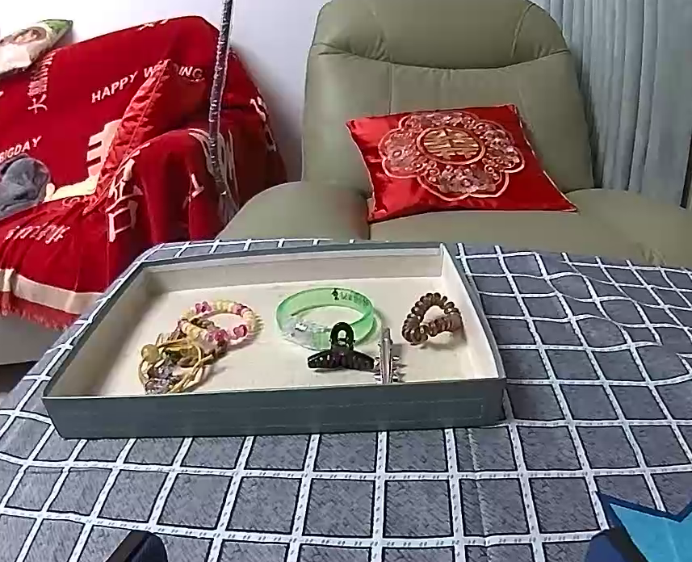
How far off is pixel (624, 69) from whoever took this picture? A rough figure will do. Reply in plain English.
Pixel (624, 69) has a depth from the camera of 43 in.
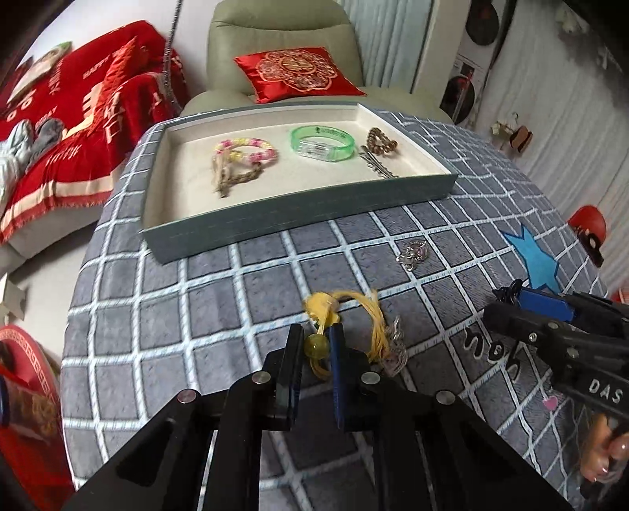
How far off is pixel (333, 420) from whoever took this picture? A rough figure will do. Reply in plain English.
Pixel (333, 420) has a depth from the camera of 4 in.
